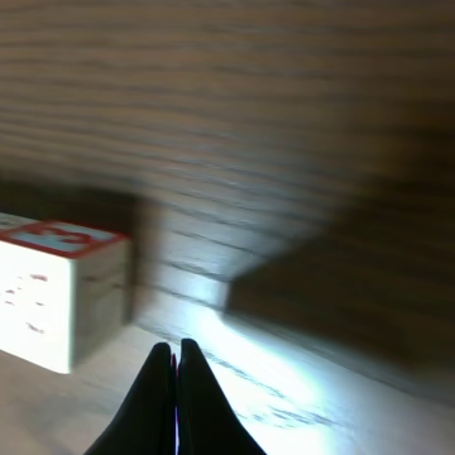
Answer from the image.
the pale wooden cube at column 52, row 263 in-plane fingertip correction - Left: 0.027 m, up: 0.023 m
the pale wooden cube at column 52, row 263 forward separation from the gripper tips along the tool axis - 0.012 m
